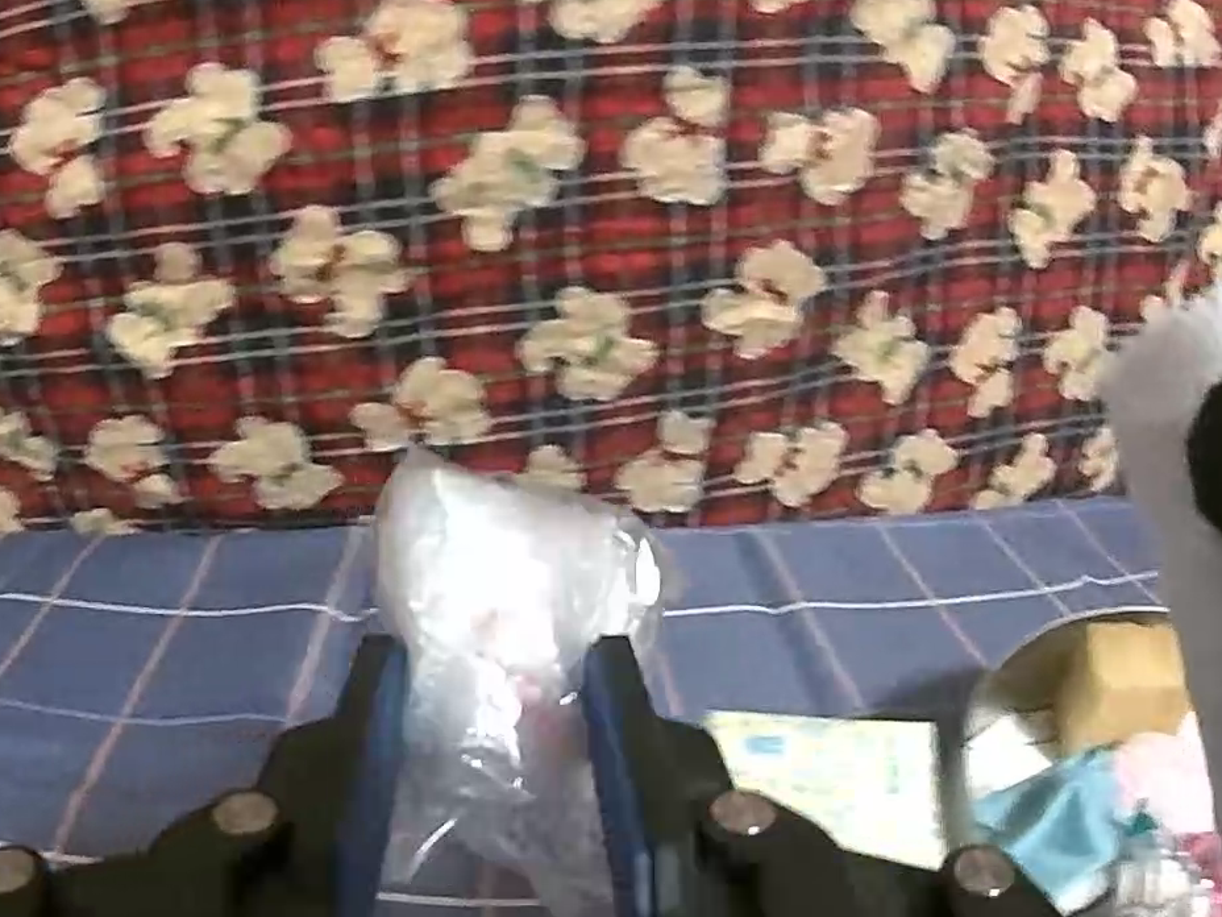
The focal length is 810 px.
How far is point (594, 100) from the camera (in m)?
0.39
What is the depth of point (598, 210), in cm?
42.2
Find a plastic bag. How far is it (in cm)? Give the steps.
Position in the image: (499, 576)
Edges: (472, 851), (530, 485)
Size in the image = √((530 − 472)² + (851 − 485)²) = 371 px
Physical size ≈ 6.1 cm
Depth = focal length × physical size ÷ size in the image = 810 × 6.1 ÷ 371 = 13.3 cm
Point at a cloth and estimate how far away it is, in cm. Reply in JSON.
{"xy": [666, 34], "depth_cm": 37.7}
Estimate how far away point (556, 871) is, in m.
0.12
